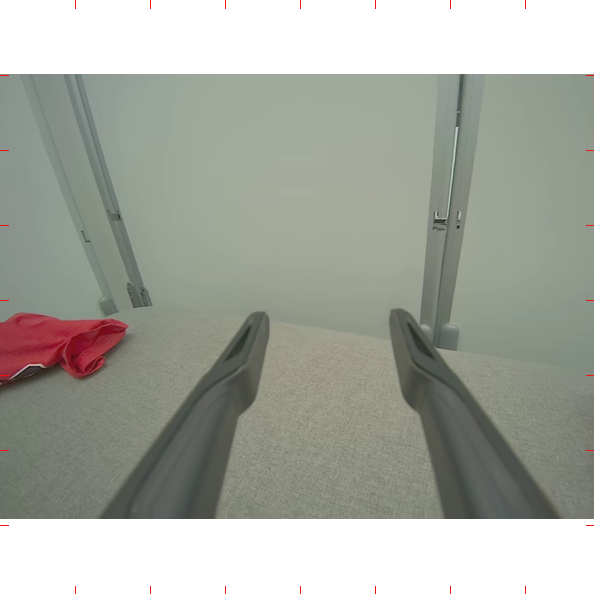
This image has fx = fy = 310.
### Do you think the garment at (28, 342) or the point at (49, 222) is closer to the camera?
Going with the garment at (28, 342).

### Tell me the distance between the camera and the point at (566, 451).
I'd estimate 24.3 cm.

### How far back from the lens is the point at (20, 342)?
About 42.6 cm.

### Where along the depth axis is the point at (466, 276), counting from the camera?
61.8 cm from the camera.

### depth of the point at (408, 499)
Somewhere near 22.5 cm.

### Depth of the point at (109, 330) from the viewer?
I'd estimate 46.6 cm.

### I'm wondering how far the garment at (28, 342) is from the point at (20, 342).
approx 0.8 cm

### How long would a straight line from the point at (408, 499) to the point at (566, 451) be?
Approximately 15.1 cm.

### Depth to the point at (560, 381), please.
Depth: 32.6 cm.

